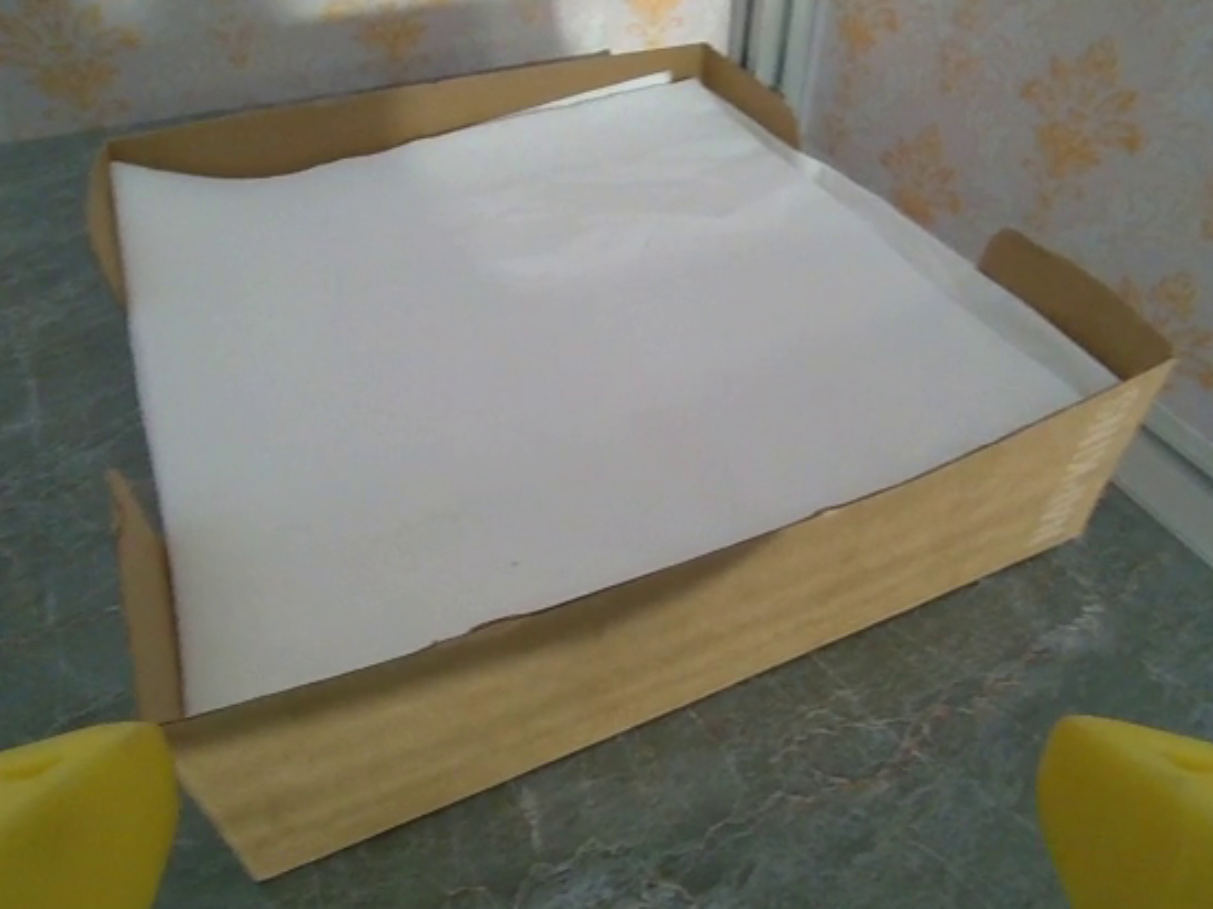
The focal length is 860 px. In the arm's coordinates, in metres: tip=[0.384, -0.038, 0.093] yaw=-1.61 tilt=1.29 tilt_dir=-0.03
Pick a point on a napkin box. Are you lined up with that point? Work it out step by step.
Napkin box: at (617, 643)
Going straight down, the gripper lands at: (611, 887)
Offset right in the image: about 0.001 m
Offset up in the image: about 0.043 m
Image right, in the arm's axes = (cos(yaw), sin(yaw)) = (cos(-1.61), sin(-1.61)) = (-0.039, -0.999)
Image up, in the arm's axes = (-sin(yaw), cos(yaw)) = (0.999, -0.039)
Move = offset right * image right + offset up * image up = 0.001 * (-0.039, -0.999) + 0.043 * (0.999, -0.039) = (0.043, -0.003) m
Target = tip + move = (0.384, -0.038) + (0.043, -0.003) = (0.427, -0.041) m
Distance to move = sqrt(0.043^2 + (-0.003)^2) = 0.043 m
Lined up (within 0.02 m)? 0.043 >= 0.02, so no
